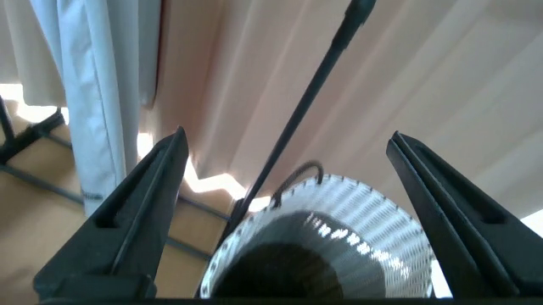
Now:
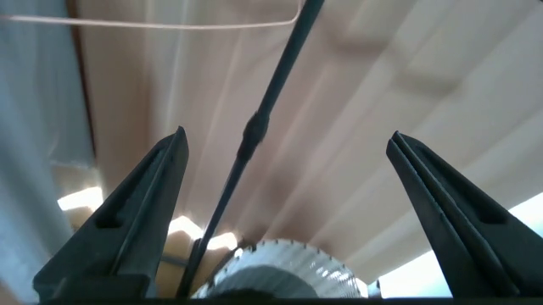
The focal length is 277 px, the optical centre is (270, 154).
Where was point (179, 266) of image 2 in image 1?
[221, 220]
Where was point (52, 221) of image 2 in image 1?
[130, 93]
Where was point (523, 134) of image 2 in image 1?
out of view
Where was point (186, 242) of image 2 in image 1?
[227, 201]
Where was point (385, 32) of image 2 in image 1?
out of view
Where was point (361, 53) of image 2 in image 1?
out of view
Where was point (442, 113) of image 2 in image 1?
out of view
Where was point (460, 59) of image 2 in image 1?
out of view
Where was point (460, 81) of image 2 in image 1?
out of view
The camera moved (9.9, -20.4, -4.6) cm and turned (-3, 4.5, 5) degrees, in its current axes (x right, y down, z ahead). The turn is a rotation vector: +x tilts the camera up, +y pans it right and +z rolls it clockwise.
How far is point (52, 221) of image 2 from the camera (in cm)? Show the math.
Same point in image 1: (130, 93)
Lens distortion: small
Without the rotation = (130, 93) rotated by (3, -4.5, -5) degrees = (94, 89)
Disparity in y = 89 − 221 = -132 px
Pixels from centre = 89 − 154 = -65 px
Depth = (focal length × move down − pixels from centre × move ahead) ÷ disparity = (277 × (-20.4) − (-65) × (-4.6)) ÷ (-132) = (-5650.8 − 299) ÷ (-132) = -5949.8 ÷ (-132) = 45.1 cm
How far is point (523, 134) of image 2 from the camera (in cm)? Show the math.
Same point in image 1: out of view, so can't triangulate
Depth by eye ≈ 56.9 cm
